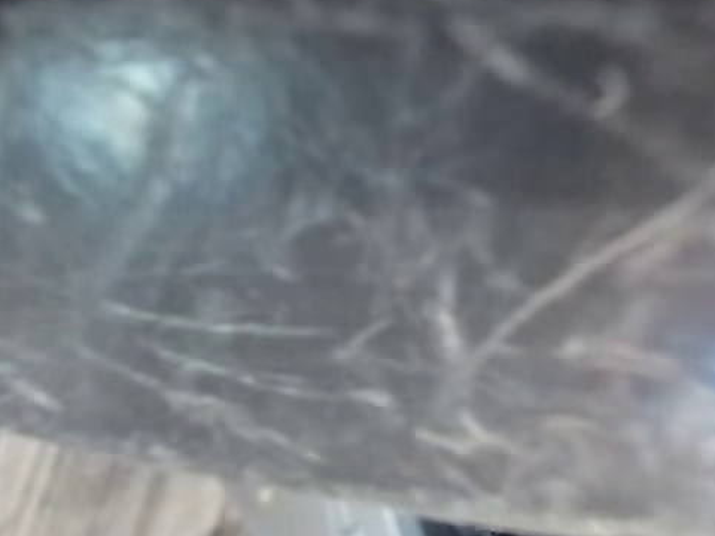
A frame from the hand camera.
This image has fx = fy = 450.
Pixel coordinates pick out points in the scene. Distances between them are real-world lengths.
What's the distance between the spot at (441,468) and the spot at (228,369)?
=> About 3.6 cm, straight-line.
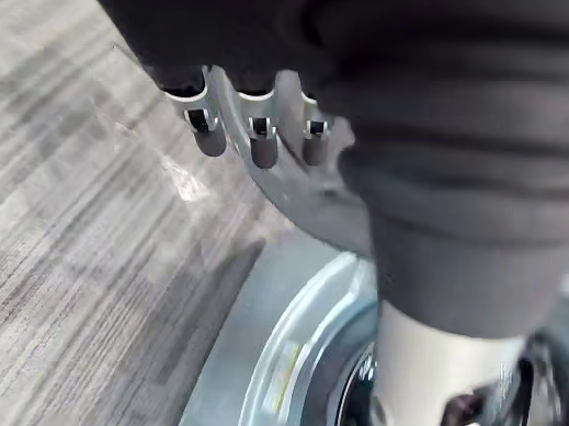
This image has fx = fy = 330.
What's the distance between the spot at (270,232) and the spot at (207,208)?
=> About 15.5 cm, straight-line.
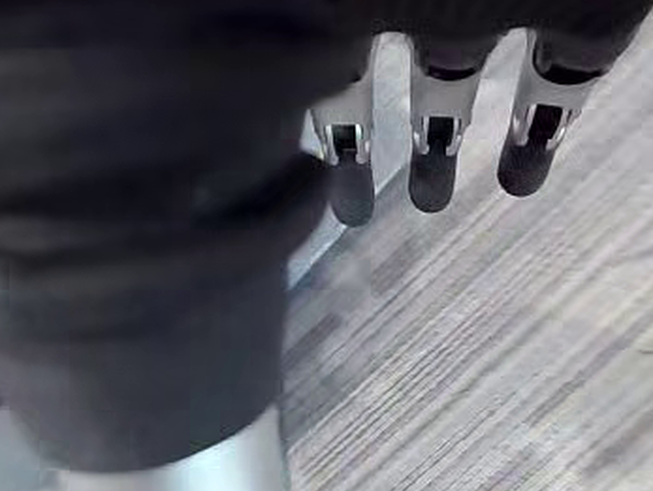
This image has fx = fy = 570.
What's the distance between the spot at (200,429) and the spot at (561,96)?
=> About 11.3 cm, straight-line.
